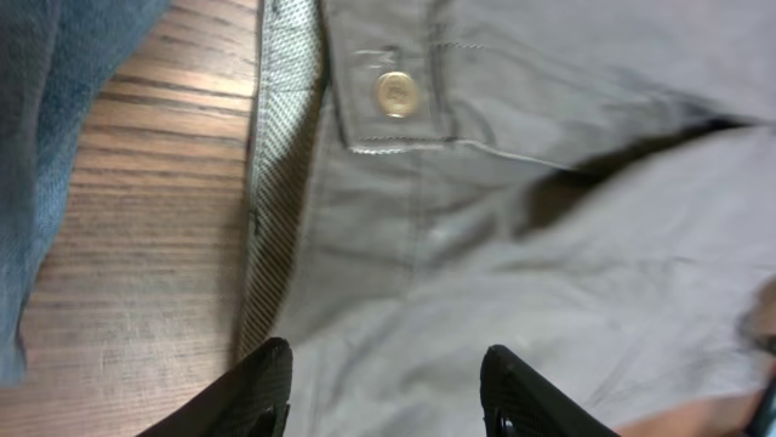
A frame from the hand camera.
distance from camera to the grey cloth @ <509, 267>?
a) 0.20 meters b) 0.08 meters c) 0.13 meters d) 0.05 meters
a

TCP to the paler inner waistband @ <283, 182>, side/vertical/depth components?
a) left by 0.04 meters, down by 0.02 meters, forward by 0.06 meters b) left by 0.04 meters, up by 0.02 meters, forward by 0.06 meters c) right by 0.04 meters, down by 0.02 meters, forward by 0.06 meters d) right by 0.04 meters, up by 0.02 meters, forward by 0.06 meters
b

I'm trying to aim at the button @ <393, 95> — tell me the sideways and up/down shift.
a) right by 0.00 meters, down by 0.05 meters b) right by 0.00 meters, up by 0.05 meters
b

Forward distance along the tool axis, fingertips to the button @ <393, 95>?
a) 0.08 meters b) 0.13 meters
a

By how much, and which way, is the grey cloth @ <509, 267> off to the side of the gripper?
a) left by 0.06 meters b) right by 0.06 meters
b

